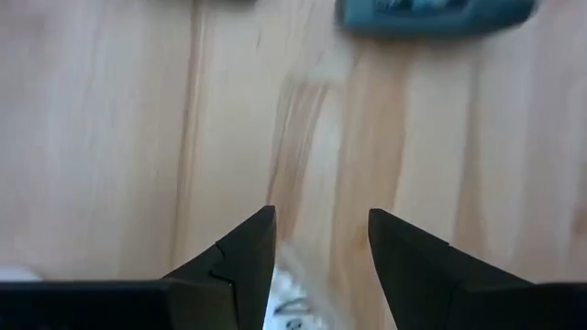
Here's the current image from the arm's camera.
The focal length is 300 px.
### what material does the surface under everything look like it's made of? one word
wood

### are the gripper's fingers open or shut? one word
open

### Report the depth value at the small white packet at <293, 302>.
0.177 metres

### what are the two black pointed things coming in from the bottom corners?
they're the fingers of the gripper.

